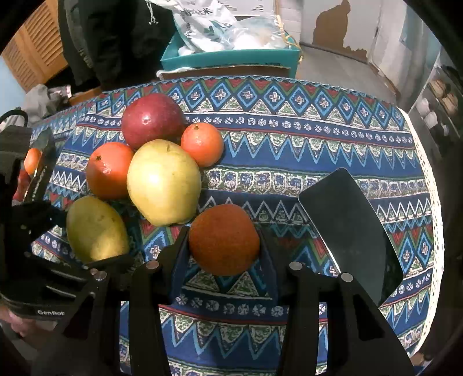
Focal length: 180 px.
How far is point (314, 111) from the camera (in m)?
0.199
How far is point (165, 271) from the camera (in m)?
0.073
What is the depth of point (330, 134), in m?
0.192
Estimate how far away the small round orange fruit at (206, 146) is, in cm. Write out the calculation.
True span ~ 4.5 cm
Edge pixels: (188, 126), (218, 159)
Apparent span = sqrt((218 - 188)**2 + (159 - 126)**2) = 45 px
Depth = focal length * true span / apparent span = 180 * 4.5 / 45 = 18.0 cm
